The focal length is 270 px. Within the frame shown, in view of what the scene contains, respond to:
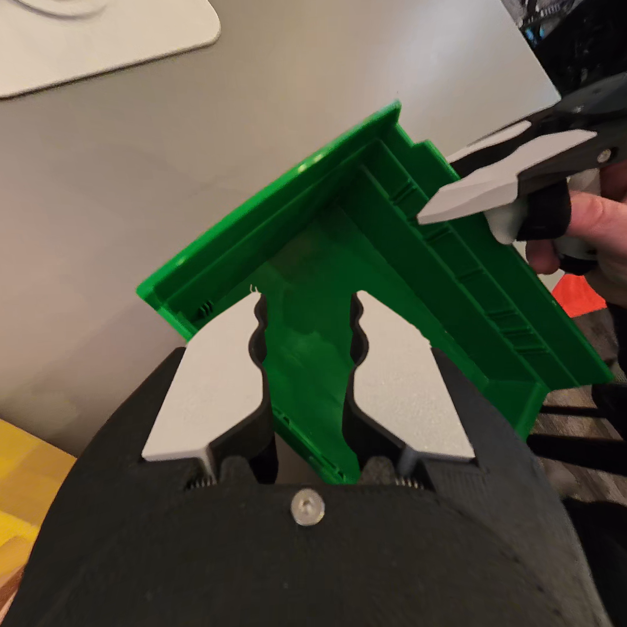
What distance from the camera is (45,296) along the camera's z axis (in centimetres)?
18.5

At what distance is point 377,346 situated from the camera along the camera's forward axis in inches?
3.63

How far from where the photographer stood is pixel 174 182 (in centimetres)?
23.1

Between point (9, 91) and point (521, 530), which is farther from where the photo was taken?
point (9, 91)

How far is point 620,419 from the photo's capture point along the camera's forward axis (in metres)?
0.283

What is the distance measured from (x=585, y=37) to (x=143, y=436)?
205.6cm

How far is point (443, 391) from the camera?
0.250ft

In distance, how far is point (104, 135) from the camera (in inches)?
8.56

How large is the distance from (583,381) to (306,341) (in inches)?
9.21

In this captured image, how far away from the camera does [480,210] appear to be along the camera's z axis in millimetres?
173

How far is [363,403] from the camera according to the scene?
0.072 m

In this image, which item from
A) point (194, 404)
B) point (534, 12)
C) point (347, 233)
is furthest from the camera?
point (534, 12)

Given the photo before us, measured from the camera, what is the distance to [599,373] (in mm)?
220

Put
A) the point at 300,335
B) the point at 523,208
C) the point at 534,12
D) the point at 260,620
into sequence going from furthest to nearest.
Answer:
the point at 534,12 > the point at 300,335 > the point at 523,208 > the point at 260,620

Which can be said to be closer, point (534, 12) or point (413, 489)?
point (413, 489)

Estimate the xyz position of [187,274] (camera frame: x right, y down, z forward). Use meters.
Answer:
(-0.061, -0.019, 0.133)

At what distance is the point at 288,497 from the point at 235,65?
0.363m

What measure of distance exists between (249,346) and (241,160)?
23.0cm

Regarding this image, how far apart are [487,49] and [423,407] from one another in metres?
0.621

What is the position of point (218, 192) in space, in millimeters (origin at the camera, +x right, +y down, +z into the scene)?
(-85, -107, 243)

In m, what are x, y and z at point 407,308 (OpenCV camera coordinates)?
(0.098, -0.005, 0.286)

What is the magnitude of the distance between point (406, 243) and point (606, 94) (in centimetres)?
14.2

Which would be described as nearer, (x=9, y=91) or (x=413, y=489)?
(x=413, y=489)
